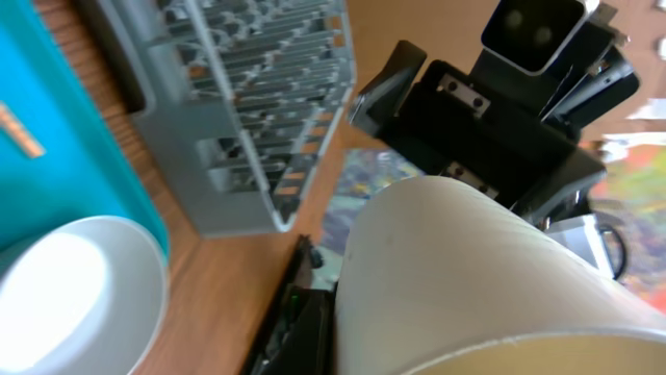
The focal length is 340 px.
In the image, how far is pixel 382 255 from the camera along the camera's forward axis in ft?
0.253

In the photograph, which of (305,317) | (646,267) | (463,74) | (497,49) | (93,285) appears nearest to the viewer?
(305,317)

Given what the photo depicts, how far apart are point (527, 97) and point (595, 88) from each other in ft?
0.265

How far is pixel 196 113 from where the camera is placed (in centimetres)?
28.6

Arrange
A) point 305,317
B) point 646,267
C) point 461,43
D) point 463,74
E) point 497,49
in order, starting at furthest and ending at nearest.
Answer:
point 646,267 → point 461,43 → point 463,74 → point 497,49 → point 305,317

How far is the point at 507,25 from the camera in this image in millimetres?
184

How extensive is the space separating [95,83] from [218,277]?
9.80 inches

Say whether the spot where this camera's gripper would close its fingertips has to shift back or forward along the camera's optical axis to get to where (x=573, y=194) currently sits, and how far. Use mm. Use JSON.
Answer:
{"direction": "forward", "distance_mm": 73}

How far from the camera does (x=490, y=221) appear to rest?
78mm

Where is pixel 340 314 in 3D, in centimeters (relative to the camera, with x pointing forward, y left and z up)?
(7.1, -0.1, -2.6)

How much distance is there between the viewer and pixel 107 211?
0.276 metres

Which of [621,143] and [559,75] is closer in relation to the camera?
[559,75]

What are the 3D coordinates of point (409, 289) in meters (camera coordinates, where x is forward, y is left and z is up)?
(0.061, -0.014, -0.018)

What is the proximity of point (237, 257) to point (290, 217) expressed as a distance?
0.126 meters

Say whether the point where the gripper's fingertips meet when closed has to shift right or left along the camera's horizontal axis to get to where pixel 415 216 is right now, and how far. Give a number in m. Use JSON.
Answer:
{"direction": "right", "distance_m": 0.022}

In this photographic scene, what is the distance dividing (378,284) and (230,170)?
285mm

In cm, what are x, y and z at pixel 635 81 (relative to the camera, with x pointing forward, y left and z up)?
(24.1, -21.7, 7.7)

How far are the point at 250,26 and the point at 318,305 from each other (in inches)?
18.81

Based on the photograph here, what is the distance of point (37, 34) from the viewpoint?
22.0 cm

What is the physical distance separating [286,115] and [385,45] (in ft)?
1.204

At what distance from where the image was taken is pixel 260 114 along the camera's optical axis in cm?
50.7

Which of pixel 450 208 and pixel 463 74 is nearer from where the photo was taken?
pixel 450 208

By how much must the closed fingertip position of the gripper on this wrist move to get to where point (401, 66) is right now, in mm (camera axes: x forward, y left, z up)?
(102, -40, 105)

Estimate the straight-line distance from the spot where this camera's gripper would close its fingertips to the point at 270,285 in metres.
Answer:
0.475

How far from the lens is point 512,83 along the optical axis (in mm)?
214

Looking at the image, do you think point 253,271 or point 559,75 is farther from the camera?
point 253,271

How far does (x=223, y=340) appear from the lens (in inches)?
16.67
